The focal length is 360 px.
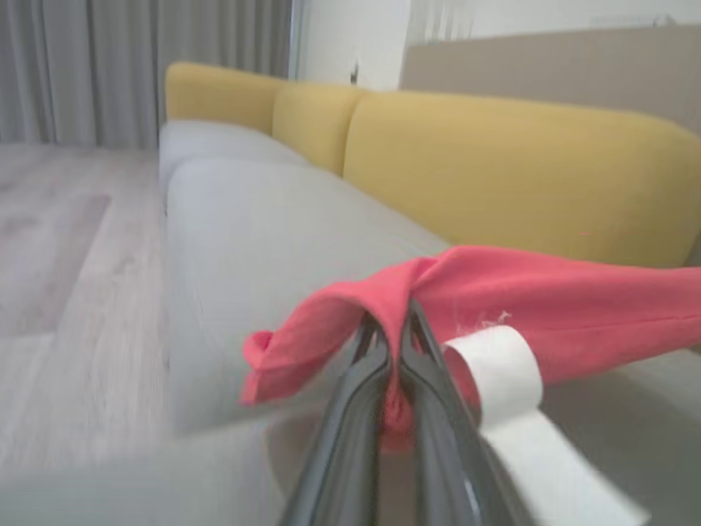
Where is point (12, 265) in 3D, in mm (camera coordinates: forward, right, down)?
(1165, -1021, 10)

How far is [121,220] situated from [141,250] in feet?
1.18

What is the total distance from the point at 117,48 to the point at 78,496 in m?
3.41

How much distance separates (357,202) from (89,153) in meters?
2.58

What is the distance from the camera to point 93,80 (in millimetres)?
2780

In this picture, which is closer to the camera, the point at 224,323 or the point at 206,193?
the point at 224,323

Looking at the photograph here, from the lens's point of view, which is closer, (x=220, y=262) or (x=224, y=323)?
(x=224, y=323)

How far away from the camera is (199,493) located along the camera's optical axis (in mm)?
218

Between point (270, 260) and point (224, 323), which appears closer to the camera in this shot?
point (224, 323)

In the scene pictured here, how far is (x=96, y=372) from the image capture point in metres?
0.81

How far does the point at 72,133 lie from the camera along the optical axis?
2834mm

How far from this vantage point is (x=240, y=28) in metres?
3.02

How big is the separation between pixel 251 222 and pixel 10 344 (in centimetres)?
64.3

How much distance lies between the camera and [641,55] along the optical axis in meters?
0.75

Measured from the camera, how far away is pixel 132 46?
2.80 metres

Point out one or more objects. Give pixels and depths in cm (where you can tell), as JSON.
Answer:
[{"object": "pale wooden floor", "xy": [30, 293], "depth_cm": 104.4}, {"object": "sofa", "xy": [253, 220], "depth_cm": 72.9}, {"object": "red garment", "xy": [583, 309]}]

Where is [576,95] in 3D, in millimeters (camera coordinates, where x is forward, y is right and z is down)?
(893, 594, -443)

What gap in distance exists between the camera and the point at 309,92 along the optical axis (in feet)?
6.09
